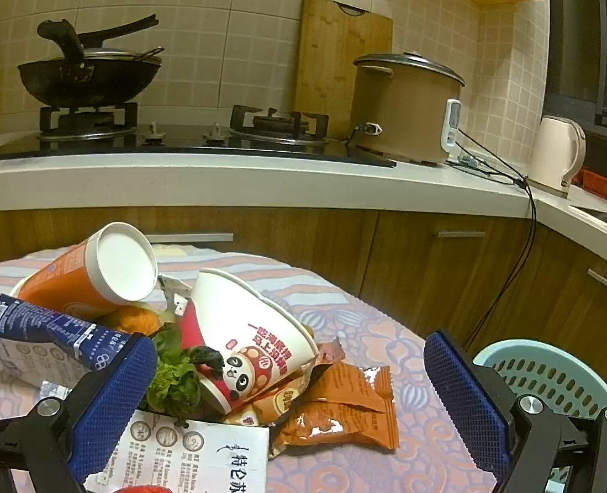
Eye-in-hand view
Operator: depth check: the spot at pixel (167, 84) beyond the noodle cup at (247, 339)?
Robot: Yep.
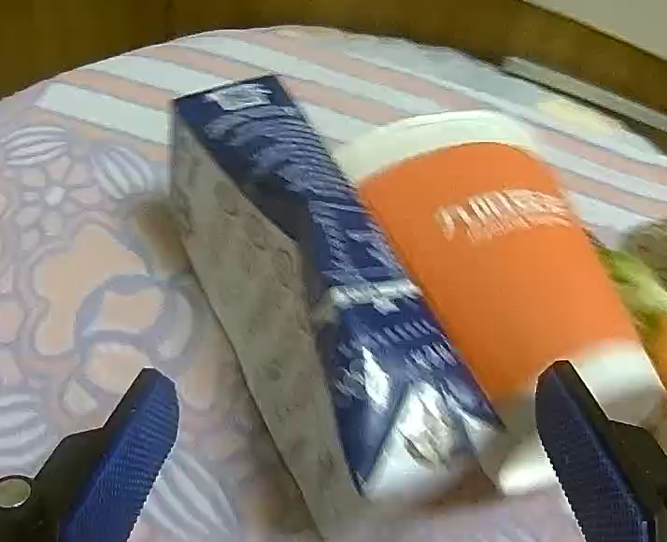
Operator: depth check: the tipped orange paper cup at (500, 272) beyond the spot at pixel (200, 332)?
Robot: Nope.
